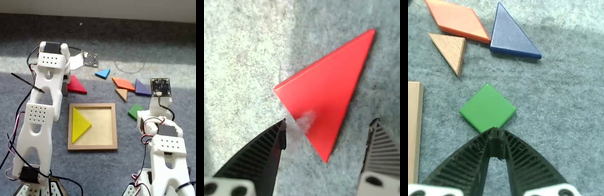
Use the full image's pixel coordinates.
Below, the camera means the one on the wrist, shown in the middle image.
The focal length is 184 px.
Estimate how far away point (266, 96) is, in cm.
13.4
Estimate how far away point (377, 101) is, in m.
0.123
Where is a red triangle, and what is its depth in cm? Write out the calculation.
Location: (329, 89)
Edges: (294, 74), (351, 96)
Apparent size = √((351 - 294)² + (96 - 74)²) = 61 px
True size ≈ 4.0 cm
Depth = focal length × true size / apparent size = 184 × 4.0 / 61 = 12.1 cm
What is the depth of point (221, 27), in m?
0.119
